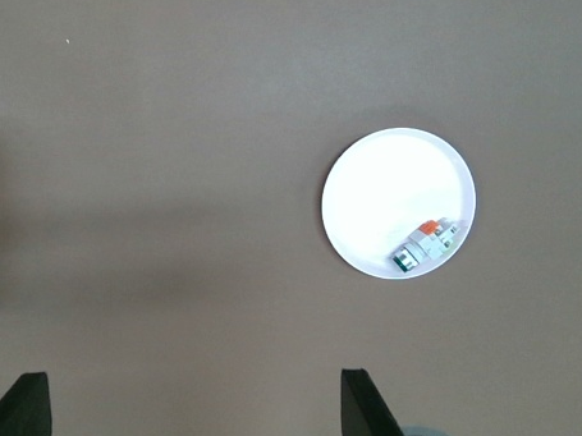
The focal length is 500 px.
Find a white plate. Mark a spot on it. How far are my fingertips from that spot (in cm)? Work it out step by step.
Where the fingertips would meet: pixel (195, 380), depth ≈ 16.4 cm
White plate: pixel (399, 178), depth ≈ 60.5 cm
Ahead = object depth - fingertip depth = 60.5 - 16.4 = 44.1 cm
Right of the fingertips ≈ 22.1 cm
Down from the fingertips ≈ -8.6 cm
Distance = sqrt(ahead^2 + right^2 + down^2) = sqrt(44.1^2 + 22.1^2 + (-8.6)^2) = 50.1 cm
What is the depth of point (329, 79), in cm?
59.4
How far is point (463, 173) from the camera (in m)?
0.594
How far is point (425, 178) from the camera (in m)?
0.604
